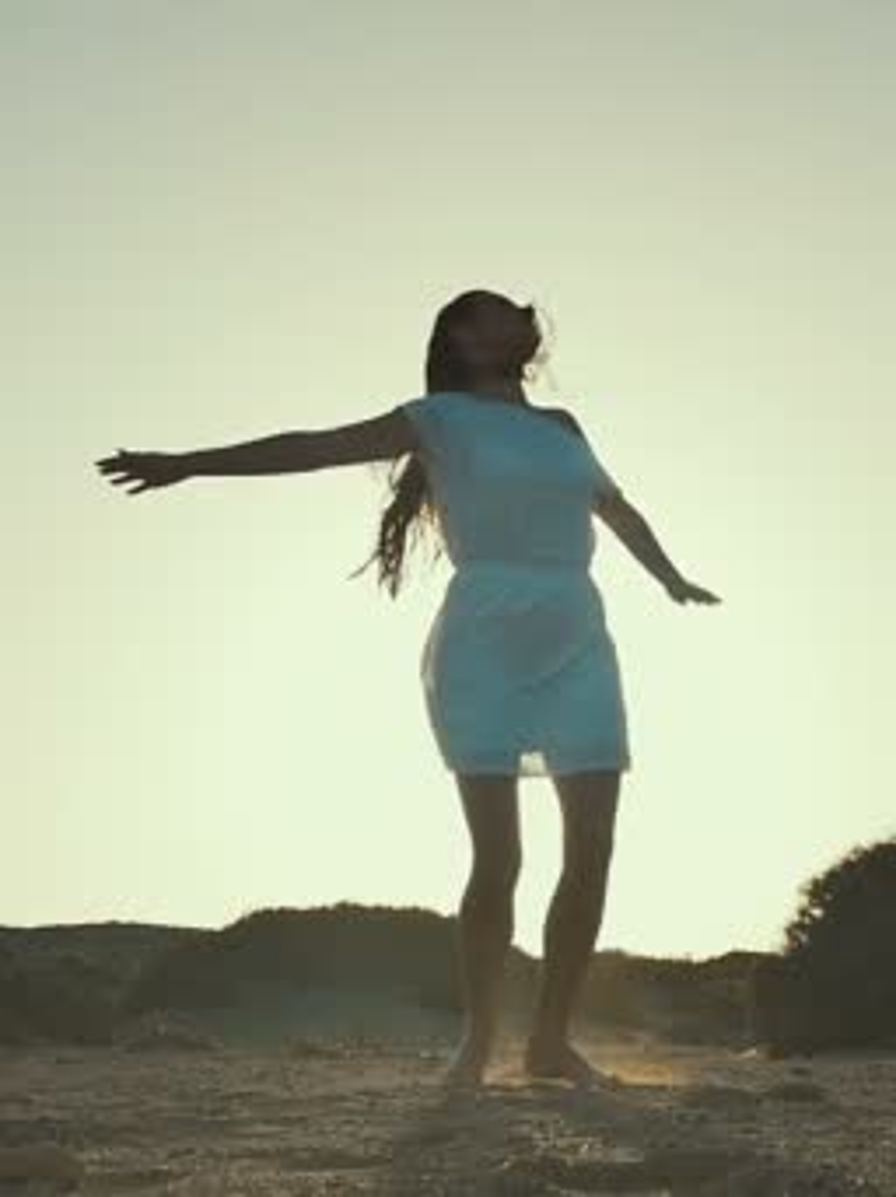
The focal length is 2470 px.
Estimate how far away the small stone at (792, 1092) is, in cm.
708.4
